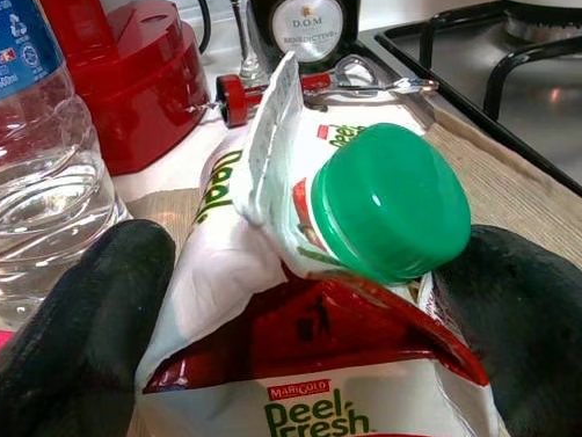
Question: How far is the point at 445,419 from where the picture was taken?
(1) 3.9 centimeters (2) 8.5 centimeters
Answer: (2) 8.5 centimeters

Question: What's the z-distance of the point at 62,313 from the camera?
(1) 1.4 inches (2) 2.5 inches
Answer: (2) 2.5 inches

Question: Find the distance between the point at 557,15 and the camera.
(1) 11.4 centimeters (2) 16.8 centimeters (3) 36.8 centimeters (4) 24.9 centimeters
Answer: (3) 36.8 centimeters

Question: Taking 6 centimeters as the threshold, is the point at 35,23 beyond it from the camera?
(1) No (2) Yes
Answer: (2) Yes

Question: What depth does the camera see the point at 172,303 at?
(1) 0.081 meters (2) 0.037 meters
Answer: (1) 0.081 meters

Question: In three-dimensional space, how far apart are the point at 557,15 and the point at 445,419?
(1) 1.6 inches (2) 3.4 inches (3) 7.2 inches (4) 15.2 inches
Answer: (4) 15.2 inches

